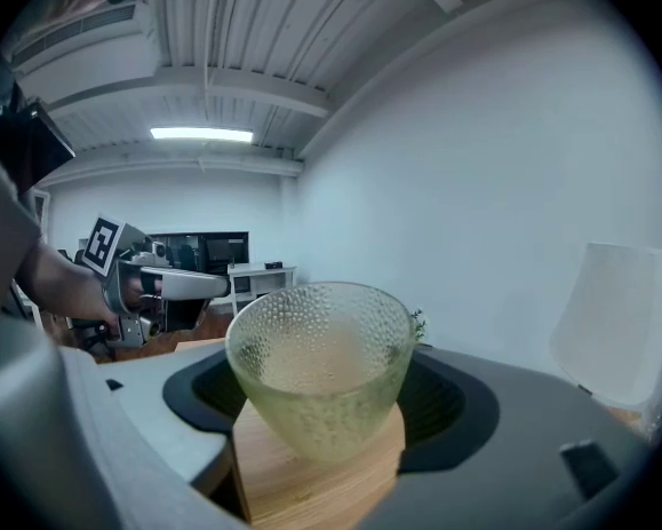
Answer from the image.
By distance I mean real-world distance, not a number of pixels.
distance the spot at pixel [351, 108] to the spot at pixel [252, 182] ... 6.9 feet
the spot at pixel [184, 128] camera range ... 3.5 feet
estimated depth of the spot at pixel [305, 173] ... 7.6 feet
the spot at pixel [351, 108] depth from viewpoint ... 4.3 feet
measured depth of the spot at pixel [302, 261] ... 8.7 feet
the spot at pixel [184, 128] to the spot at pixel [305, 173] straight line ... 5.4 feet
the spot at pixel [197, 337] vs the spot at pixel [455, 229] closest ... The spot at pixel [455, 229]
